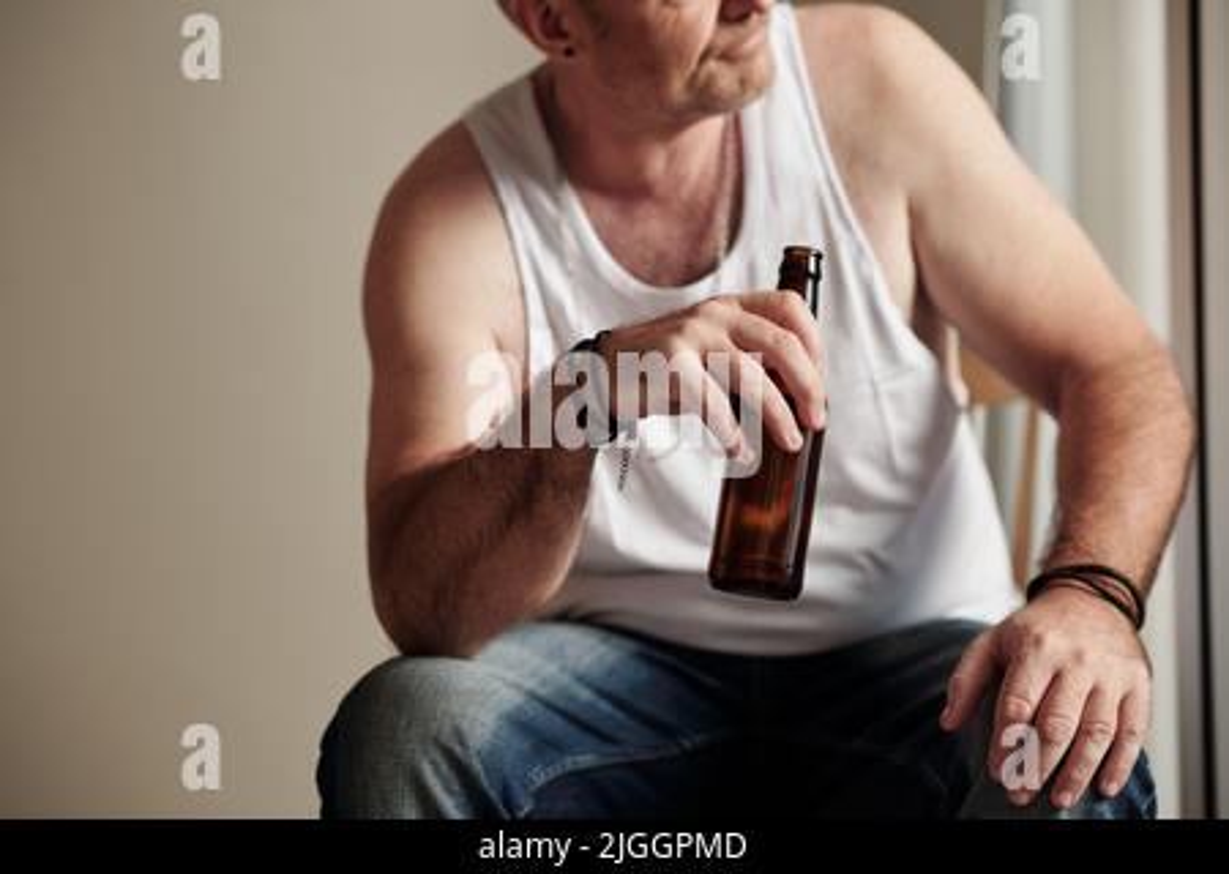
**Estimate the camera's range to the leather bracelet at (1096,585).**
The distance between the camera and the leather bracelet at (1096,585) comes out to 1.63 m.

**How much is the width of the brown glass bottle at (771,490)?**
A gripper closing on the brown glass bottle at (771,490) needs an opening of about 0.06 m.

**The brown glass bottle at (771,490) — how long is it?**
End to end, the brown glass bottle at (771,490) spans about 0.22 m.

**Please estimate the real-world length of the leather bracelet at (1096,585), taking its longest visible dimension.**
Taking its longest dimension, the leather bracelet at (1096,585) measures about 0.07 m.

